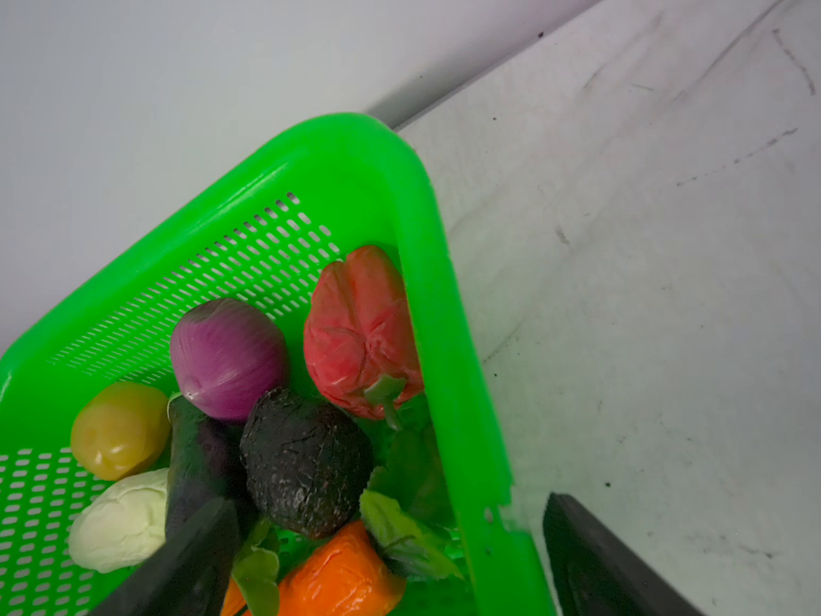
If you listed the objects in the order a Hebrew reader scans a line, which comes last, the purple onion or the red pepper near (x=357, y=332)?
the purple onion

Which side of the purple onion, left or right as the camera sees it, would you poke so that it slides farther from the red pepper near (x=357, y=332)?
right

